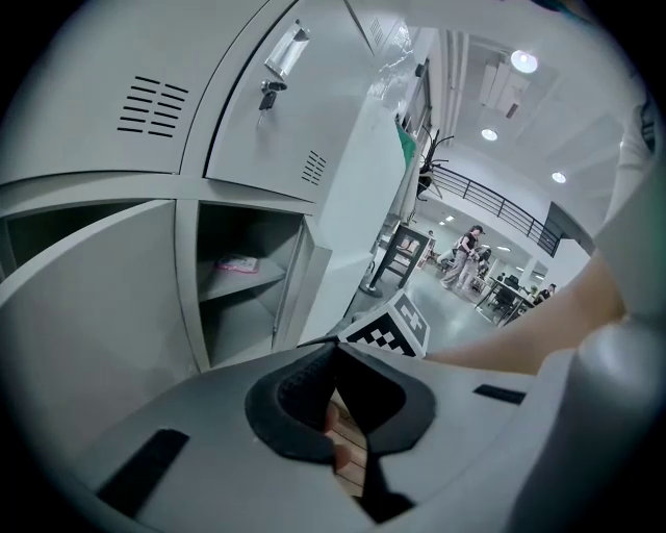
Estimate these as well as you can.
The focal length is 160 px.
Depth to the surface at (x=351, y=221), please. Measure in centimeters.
53.9 centimeters
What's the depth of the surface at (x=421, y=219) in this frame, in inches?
170.6 inches
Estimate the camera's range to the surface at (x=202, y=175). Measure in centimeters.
15.2 centimeters
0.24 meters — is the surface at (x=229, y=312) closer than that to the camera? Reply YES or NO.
NO
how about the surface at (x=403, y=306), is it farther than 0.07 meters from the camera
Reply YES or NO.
YES
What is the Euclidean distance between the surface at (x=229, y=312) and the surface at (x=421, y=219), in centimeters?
516.7 centimeters
